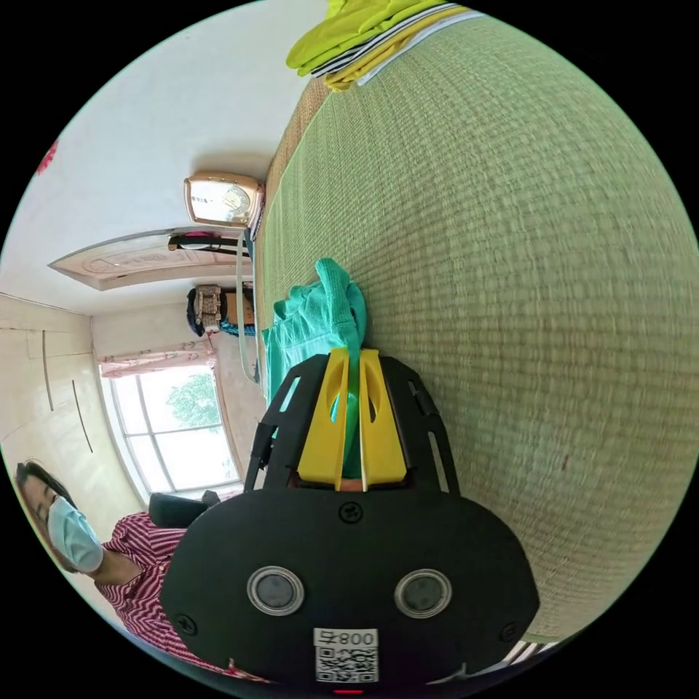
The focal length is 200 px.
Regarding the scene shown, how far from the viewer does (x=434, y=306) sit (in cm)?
12.8

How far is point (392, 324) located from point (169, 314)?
3.267 m

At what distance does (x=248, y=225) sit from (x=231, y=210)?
131 millimetres

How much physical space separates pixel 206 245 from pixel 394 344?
4.667 ft

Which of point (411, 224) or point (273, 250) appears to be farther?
point (273, 250)

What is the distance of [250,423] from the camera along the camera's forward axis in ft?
9.455

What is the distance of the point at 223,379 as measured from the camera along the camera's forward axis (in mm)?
2641

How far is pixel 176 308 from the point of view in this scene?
2.208 metres

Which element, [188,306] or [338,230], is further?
[188,306]

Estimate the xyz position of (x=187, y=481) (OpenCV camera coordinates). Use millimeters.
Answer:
(-2841, 2232, 2518)

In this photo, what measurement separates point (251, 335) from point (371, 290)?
2.770 metres

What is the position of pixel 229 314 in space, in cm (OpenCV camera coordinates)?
(-136.1, -48.4, 210.3)

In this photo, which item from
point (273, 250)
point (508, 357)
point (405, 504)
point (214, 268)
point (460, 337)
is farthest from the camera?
point (214, 268)

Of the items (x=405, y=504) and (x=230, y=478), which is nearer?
(x=405, y=504)

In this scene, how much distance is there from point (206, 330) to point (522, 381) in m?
2.594

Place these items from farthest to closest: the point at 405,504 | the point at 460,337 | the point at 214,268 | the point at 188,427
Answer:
1. the point at 188,427
2. the point at 214,268
3. the point at 460,337
4. the point at 405,504

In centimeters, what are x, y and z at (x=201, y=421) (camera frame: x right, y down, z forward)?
(-233.4, 103.8, 266.4)

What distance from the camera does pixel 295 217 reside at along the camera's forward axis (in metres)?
0.362

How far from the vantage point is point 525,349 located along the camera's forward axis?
0.079 meters

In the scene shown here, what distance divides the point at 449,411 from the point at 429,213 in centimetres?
13.9

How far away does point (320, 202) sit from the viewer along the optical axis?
0.855ft

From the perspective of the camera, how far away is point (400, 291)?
6.06 inches

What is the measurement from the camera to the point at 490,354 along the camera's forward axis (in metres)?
0.098
